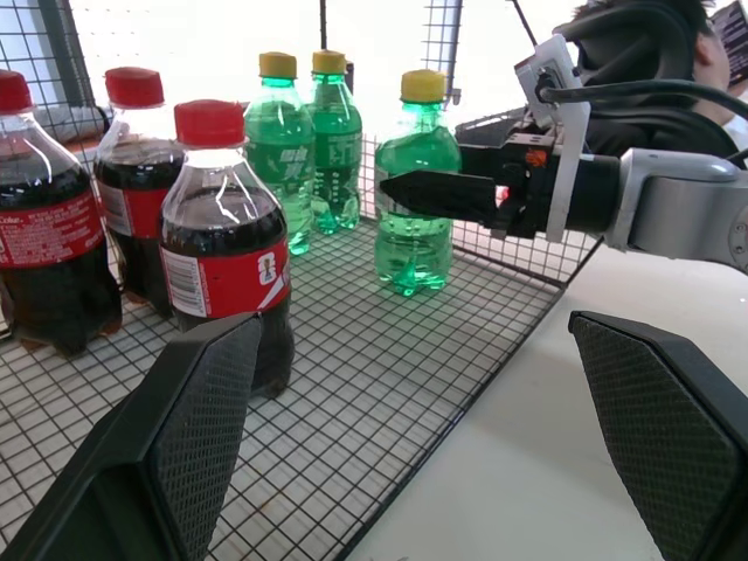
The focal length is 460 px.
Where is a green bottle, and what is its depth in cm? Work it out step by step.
Position in the image: (336, 199)
Edge pixels: (333, 51), (339, 226)
Span in the image = sqrt((339 - 333)**2 + (226 - 51)**2) = 175 px
Physical span ~ 15.3 cm
Distance = focal length * physical span / span in the image = 460 * 15.3 / 175 = 40.2 cm
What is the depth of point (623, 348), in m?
0.08
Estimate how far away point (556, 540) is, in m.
0.20
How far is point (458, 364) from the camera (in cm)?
29.6
